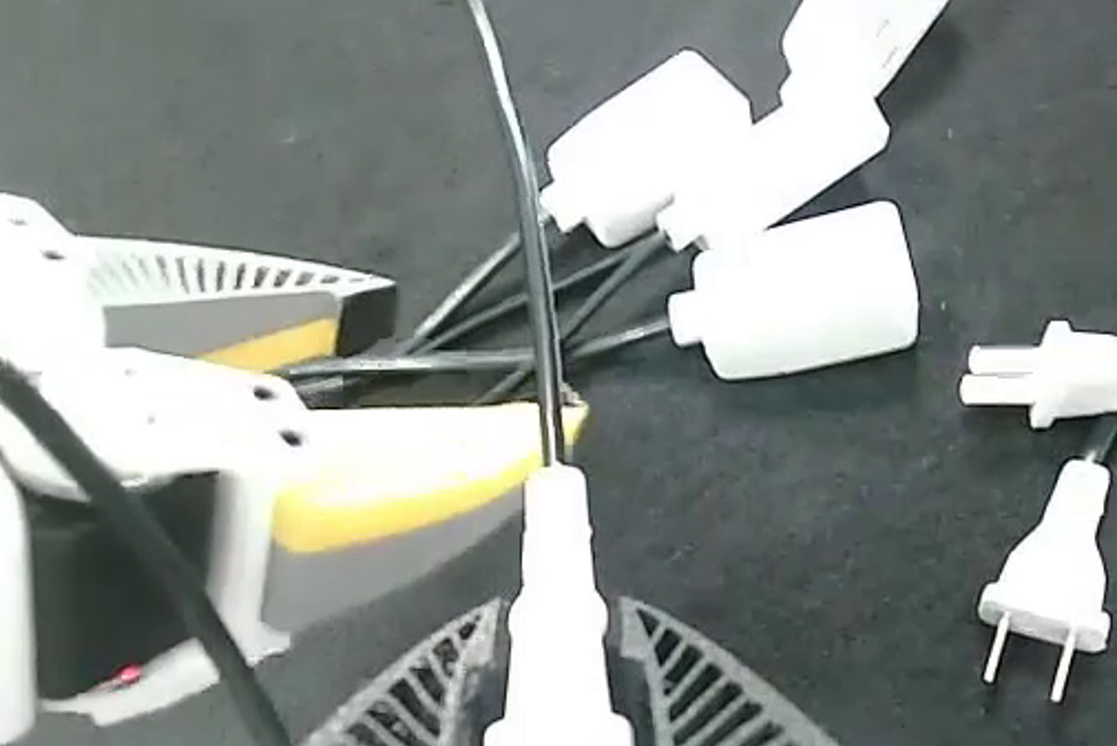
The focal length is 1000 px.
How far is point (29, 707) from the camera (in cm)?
13.3
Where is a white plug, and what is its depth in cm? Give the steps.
Position in the image: (1082, 373)
Endpoints: (1089, 332), (1105, 412)
Span in the image = sqrt((1105 - 1089)**2 + (412 - 332)**2) = 82 px
True span ~ 1.8 cm
Distance = focal length * true span / span in the image = 1000 * 1.8 / 82 = 22.0 cm
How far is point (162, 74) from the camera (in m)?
0.346
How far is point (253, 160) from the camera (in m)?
0.318
